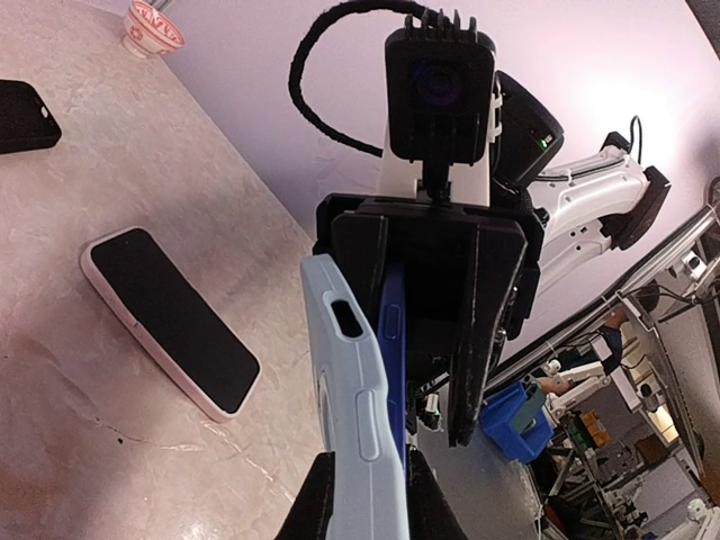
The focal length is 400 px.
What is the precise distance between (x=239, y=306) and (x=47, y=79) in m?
0.302

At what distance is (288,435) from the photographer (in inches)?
11.46

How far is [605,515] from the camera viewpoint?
2373 millimetres

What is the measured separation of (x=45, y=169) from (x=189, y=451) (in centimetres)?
22.6

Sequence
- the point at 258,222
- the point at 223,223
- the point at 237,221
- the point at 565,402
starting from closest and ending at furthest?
the point at 223,223
the point at 237,221
the point at 258,222
the point at 565,402

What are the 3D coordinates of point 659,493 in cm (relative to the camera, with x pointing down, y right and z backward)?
(197.2, 264.6, -242.4)

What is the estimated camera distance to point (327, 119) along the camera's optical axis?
64.6cm

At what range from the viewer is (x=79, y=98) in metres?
0.302

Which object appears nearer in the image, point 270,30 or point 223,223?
point 223,223

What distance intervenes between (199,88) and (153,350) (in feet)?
1.951

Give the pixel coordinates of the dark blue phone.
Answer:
(393, 339)

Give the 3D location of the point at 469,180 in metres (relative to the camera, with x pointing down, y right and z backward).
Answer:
(-0.039, 0.047, -0.165)

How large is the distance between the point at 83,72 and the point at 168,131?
0.441 feet

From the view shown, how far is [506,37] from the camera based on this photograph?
22.74 inches

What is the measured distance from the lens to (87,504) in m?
0.130

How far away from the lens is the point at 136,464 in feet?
0.554

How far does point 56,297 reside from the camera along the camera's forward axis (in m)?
0.185

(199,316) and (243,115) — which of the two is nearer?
(199,316)
